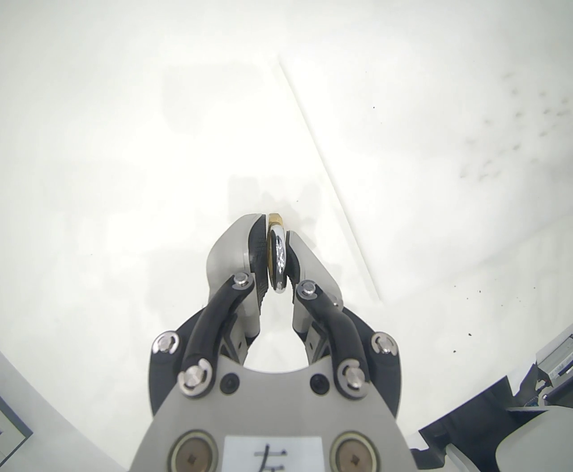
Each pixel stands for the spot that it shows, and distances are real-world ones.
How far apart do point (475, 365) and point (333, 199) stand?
231 millimetres

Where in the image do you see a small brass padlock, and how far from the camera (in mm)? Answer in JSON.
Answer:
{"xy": [276, 256], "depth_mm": 104}

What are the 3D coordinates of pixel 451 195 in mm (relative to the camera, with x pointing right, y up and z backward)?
(133, 31, -159)

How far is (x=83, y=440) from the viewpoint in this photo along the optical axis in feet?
0.682

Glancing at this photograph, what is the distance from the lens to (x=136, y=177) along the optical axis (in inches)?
5.90

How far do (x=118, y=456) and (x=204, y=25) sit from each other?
1.367 feet

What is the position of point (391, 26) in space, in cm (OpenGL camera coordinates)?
(7.6, 14.1, -13.3)

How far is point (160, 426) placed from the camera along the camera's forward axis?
50 mm

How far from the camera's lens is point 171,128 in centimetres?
14.3

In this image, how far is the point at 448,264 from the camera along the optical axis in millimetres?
173

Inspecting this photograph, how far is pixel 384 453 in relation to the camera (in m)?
0.046

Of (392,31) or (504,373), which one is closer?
(392,31)

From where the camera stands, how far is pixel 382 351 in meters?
0.069

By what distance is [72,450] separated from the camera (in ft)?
0.697

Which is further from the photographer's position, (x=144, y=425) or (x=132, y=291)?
(x=144, y=425)

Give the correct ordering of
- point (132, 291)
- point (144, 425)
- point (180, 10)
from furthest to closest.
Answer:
point (144, 425) > point (132, 291) > point (180, 10)

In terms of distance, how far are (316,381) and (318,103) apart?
15.6 centimetres

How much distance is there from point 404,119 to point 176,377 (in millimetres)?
193
